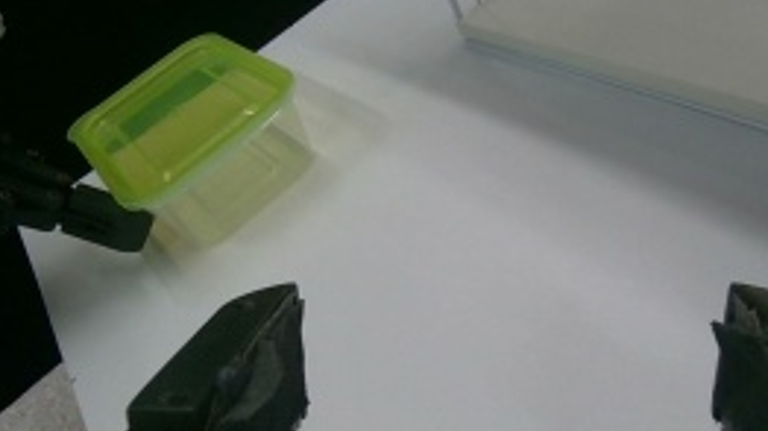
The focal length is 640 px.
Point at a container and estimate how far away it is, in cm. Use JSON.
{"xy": [186, 112], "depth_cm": 38.2}
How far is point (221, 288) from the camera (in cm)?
32.1
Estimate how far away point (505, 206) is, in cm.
28.2
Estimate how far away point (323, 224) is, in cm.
32.3
